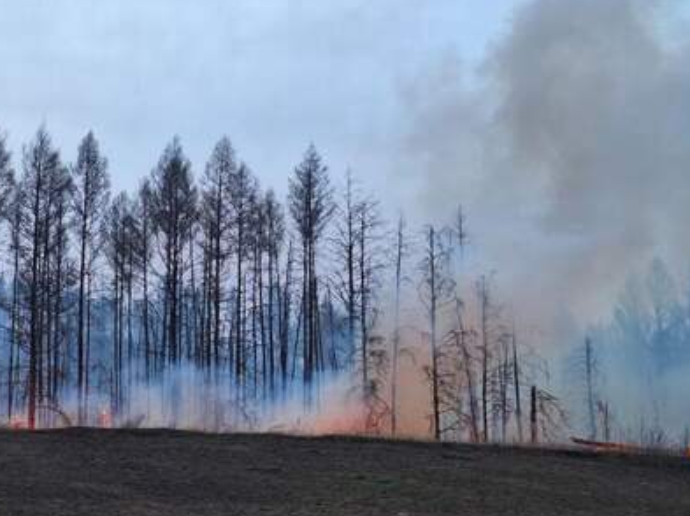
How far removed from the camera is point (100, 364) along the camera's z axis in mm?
48925

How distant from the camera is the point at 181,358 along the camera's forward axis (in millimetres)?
48516

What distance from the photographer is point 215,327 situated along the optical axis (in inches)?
1814

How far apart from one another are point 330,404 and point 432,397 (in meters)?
5.01

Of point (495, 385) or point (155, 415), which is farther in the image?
point (495, 385)

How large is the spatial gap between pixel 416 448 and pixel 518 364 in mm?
34908

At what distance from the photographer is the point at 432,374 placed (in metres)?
43.8

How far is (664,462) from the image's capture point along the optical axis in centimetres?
2777

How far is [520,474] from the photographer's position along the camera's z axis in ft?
78.0

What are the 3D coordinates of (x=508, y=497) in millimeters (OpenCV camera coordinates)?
(3453, 5075, 20733)

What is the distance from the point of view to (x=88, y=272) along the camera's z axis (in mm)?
45214

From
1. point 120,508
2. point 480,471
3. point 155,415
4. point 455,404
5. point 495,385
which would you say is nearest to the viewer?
point 120,508

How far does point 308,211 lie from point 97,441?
24908 mm

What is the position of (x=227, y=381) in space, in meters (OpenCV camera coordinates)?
(-5.48, 5.76, 45.34)

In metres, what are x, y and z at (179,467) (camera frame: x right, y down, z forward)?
(-3.62, 4.60, 21.22)

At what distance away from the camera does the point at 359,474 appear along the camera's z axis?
71.9ft

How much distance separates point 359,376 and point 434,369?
3.44 m

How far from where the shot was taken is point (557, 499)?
21.1 meters

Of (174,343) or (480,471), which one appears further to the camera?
(174,343)

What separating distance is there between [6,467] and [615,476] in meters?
14.8

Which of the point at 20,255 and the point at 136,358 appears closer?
the point at 20,255

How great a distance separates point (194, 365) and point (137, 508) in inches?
1159

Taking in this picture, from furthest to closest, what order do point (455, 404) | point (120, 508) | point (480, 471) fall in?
point (455, 404), point (480, 471), point (120, 508)
